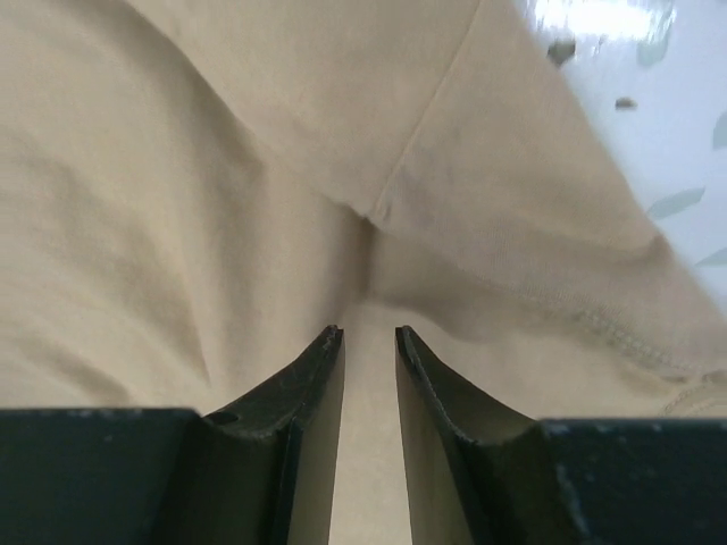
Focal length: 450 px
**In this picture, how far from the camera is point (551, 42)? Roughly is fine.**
I'd say 12 cm.

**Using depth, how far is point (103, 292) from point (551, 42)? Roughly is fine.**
About 18 cm, straight-line.

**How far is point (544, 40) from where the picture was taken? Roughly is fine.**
That's 12 cm.

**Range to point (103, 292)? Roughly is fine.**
That's 18 cm.

